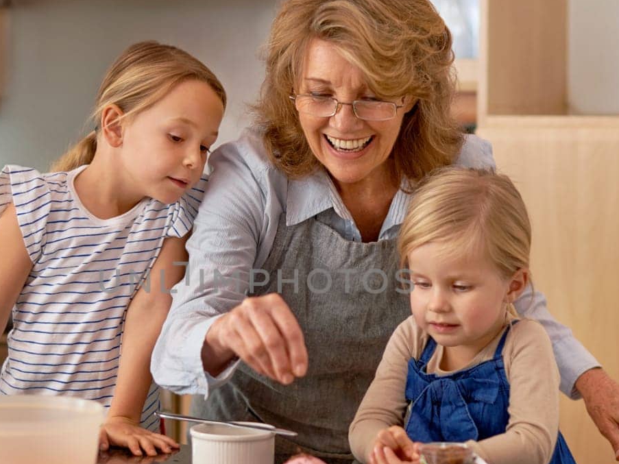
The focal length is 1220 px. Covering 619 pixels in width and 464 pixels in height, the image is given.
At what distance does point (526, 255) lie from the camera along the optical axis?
150cm

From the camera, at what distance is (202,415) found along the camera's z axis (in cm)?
183

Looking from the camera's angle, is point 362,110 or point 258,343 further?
point 362,110

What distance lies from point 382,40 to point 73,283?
0.59 meters

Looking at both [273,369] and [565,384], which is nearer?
[273,369]

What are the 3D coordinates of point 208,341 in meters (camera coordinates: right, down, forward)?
(-0.12, 0.13, 1.42)

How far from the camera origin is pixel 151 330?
1756 mm

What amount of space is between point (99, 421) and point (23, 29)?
2.37 meters

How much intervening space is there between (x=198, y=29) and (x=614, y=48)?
106cm

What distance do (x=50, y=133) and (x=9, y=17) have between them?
0.33 metres

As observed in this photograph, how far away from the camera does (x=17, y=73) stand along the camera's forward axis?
131 inches

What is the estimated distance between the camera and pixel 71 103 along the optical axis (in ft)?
10.8

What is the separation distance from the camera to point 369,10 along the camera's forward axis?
1.67 metres

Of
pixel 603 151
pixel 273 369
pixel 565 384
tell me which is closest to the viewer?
pixel 273 369

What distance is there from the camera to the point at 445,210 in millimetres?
1458

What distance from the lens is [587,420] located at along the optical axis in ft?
8.20

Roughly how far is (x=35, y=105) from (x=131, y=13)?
38 cm

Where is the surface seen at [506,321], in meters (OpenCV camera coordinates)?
(0.24, 0.11, 1.48)

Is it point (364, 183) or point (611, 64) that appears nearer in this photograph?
point (364, 183)

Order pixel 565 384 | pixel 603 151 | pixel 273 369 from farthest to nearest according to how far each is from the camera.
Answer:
1. pixel 603 151
2. pixel 565 384
3. pixel 273 369

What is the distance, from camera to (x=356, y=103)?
5.41ft

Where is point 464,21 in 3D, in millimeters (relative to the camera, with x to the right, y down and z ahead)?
(333, -453, 2660)

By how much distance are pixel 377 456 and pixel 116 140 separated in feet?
2.61
